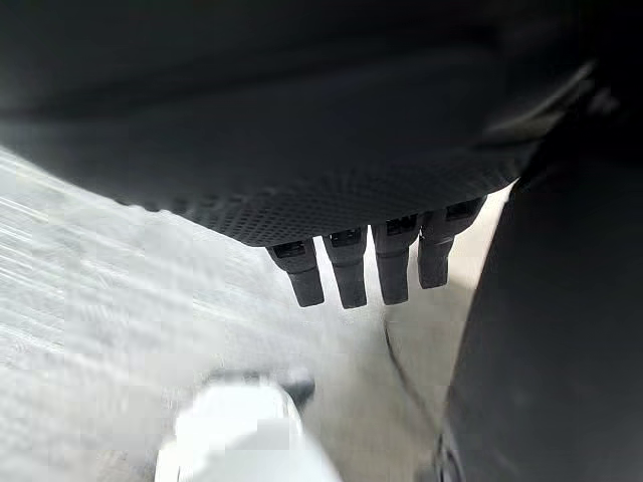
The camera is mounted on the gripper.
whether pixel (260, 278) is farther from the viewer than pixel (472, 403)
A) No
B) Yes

B

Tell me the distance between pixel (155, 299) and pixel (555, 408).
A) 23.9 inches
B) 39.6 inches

A

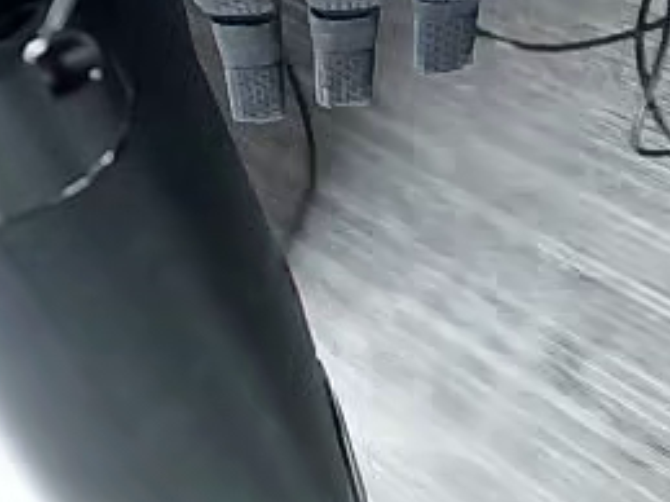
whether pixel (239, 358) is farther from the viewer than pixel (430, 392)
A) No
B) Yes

A

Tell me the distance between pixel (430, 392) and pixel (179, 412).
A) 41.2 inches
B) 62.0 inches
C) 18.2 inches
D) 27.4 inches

D

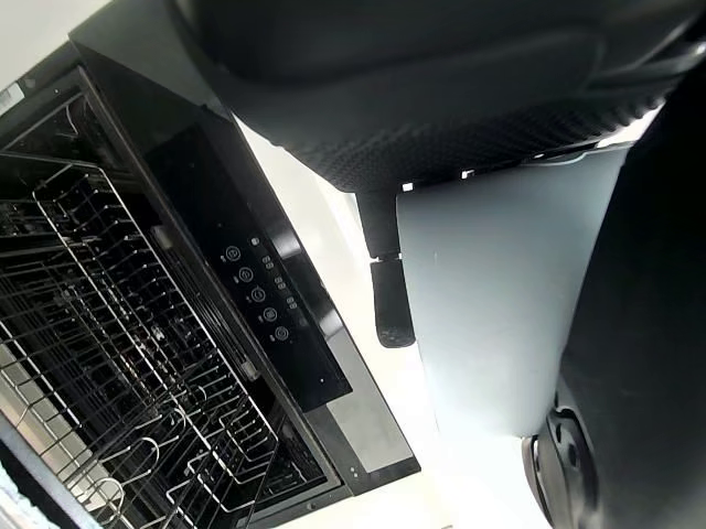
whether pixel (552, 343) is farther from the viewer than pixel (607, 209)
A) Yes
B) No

A

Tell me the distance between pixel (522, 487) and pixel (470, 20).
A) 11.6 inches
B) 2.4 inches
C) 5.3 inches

C

